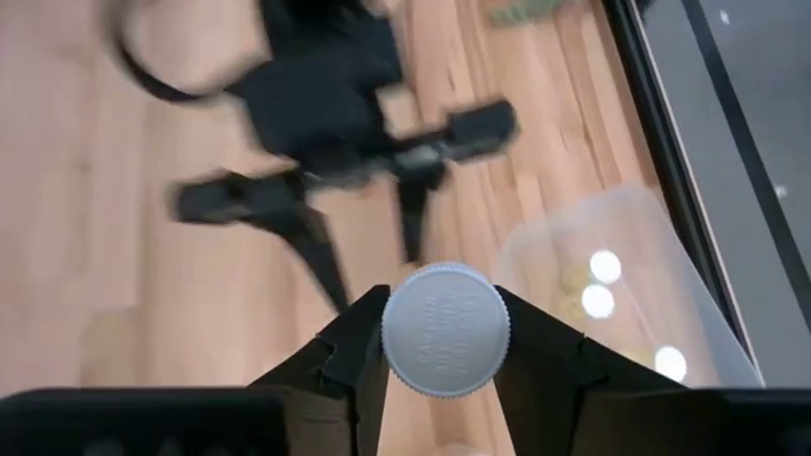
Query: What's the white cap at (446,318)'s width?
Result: 2.5 cm
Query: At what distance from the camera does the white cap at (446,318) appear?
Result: 8.1 cm
